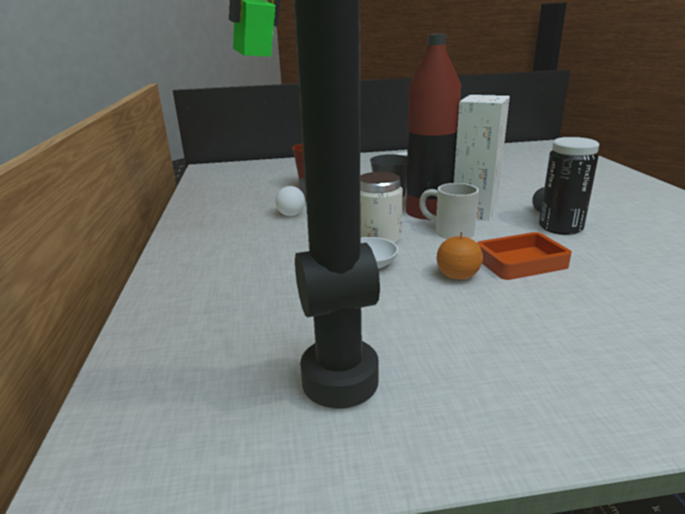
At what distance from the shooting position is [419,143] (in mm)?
851

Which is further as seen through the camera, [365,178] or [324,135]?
[365,178]

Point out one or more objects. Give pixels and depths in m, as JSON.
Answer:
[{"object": "ball", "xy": [289, 200], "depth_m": 0.908}, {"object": "box", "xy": [481, 148], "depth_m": 0.841}, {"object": "jar", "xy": [381, 206], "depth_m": 0.768}]

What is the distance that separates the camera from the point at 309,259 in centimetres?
42.5

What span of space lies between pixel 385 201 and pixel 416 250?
0.09m

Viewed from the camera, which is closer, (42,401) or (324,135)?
(324,135)

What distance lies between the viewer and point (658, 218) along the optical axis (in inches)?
34.51

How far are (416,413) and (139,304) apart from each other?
1.334 ft

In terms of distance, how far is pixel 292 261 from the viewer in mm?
765

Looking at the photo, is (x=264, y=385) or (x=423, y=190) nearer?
(x=264, y=385)

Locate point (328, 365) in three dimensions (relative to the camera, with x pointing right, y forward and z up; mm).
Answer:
(-14, 470, -104)

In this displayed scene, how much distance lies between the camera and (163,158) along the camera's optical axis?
48.15 inches

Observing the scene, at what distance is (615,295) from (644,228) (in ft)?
0.88

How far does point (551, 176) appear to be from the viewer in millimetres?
797

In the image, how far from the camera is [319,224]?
0.40m

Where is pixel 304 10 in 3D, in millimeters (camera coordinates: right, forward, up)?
(-26, 332, 167)

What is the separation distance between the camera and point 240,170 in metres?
1.24

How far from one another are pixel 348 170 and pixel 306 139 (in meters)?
0.04
